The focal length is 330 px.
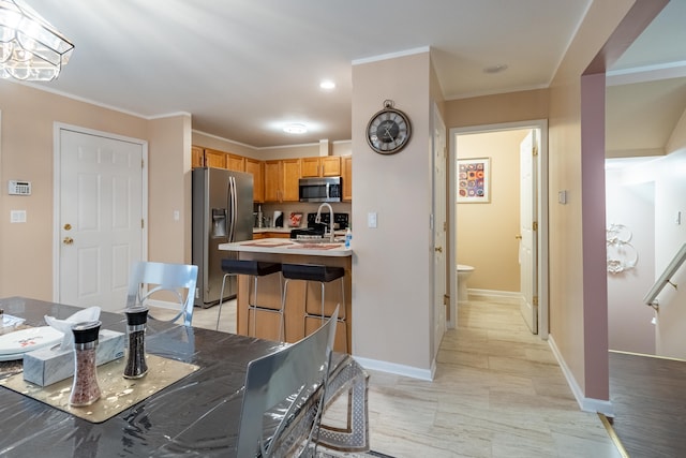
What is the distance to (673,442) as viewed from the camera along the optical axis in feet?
5.69

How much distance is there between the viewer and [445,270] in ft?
11.6

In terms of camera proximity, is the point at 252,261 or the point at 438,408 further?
the point at 252,261

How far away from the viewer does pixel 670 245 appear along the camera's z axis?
11.4ft

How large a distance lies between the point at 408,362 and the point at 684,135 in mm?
3262

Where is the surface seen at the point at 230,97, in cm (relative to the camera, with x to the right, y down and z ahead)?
(-121, -143, 358)

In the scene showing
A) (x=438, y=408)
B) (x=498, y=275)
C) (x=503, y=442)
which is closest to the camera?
(x=503, y=442)

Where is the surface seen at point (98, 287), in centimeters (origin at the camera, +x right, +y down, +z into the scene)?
(-282, 68, 381)

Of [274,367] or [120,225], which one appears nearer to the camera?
[274,367]

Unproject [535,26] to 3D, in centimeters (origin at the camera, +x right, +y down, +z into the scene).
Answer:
(130, -136, 222)

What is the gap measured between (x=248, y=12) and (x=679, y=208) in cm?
421

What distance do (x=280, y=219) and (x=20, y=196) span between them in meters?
3.60

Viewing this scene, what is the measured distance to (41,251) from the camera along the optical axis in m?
3.30

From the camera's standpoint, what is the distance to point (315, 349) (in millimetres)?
754

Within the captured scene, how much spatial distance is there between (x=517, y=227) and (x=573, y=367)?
2886mm

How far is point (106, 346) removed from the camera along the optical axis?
1058 millimetres

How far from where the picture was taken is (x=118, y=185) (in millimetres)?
3988

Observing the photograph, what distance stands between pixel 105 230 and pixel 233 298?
5.88ft

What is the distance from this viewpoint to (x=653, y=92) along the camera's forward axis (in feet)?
9.21

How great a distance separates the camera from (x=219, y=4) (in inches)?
77.9

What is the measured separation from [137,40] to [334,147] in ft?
12.2

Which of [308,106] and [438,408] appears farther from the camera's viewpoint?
[308,106]

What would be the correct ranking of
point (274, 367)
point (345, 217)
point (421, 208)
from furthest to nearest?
point (345, 217) → point (421, 208) → point (274, 367)
